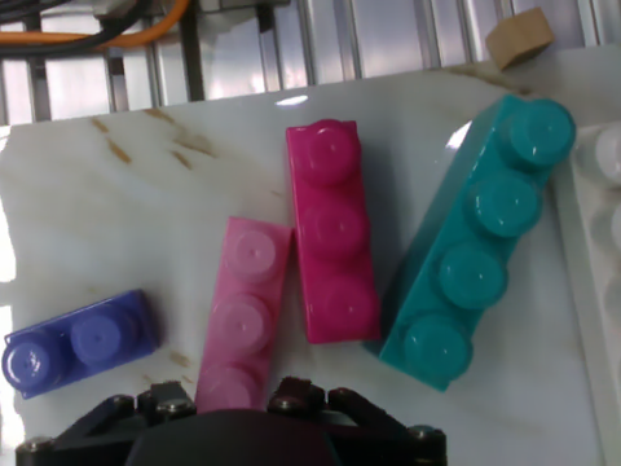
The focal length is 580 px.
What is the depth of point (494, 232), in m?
0.231
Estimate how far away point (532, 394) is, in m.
0.278
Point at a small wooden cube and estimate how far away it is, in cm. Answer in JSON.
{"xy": [520, 36], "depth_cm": 27.2}
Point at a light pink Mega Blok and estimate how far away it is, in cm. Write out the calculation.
Pixel: (256, 240)
Endpoints: (210, 313), (275, 324)
Apparent size = sqrt((275 - 210)**2 + (324 - 313)**2) = 66 px
Physical size ~ 2.8 cm
Distance = focal length * physical size / apparent size = 580 * 2.8 / 66 = 24.6 cm
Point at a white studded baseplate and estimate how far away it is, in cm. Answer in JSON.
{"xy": [604, 176], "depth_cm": 24.6}
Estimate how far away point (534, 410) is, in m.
0.278
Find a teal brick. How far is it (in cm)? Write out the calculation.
Pixel: (449, 284)
Endpoints: (406, 372), (539, 100)
Apparent size = sqrt((539 - 406)**2 + (372 - 100)**2) = 303 px
Physical size ~ 12.1 cm
Distance = focal length * physical size / apparent size = 580 * 12.1 / 303 = 23.2 cm
